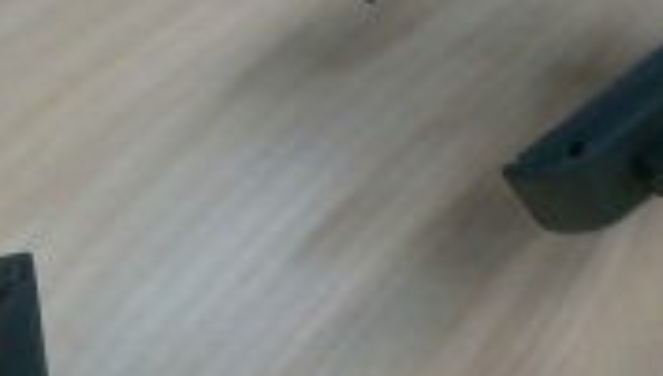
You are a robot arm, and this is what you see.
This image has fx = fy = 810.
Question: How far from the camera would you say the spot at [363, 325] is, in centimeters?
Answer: 19 centimeters

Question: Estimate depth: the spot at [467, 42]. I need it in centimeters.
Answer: 26 centimeters

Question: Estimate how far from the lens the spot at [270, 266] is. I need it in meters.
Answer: 0.20 meters

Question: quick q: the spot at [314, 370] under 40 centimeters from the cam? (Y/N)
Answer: Y

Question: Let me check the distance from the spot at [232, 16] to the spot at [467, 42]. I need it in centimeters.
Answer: 7 centimeters

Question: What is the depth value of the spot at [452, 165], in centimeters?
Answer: 22 centimeters

